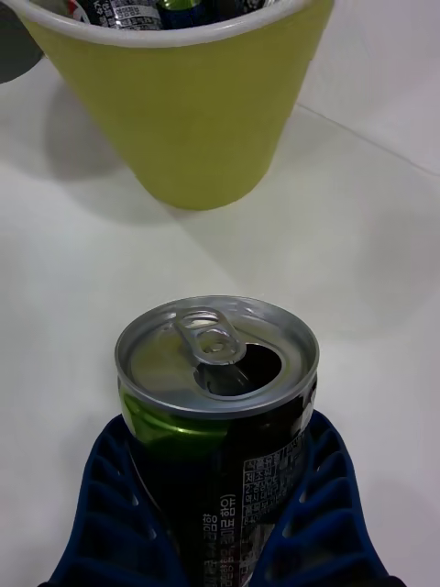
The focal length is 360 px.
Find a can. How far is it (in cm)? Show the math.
Location: (127, 15)
Edge pixels: (70, 15), (159, 15)
Size in pixels = 159 - 70 = 89 px
Actual size ≈ 5.3 cm
Depth = focal length * actual size / size in pixels = 360 * 5.3 / 89 = 21.4 cm
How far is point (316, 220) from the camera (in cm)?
36.5
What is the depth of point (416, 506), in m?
0.31
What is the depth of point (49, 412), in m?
0.33
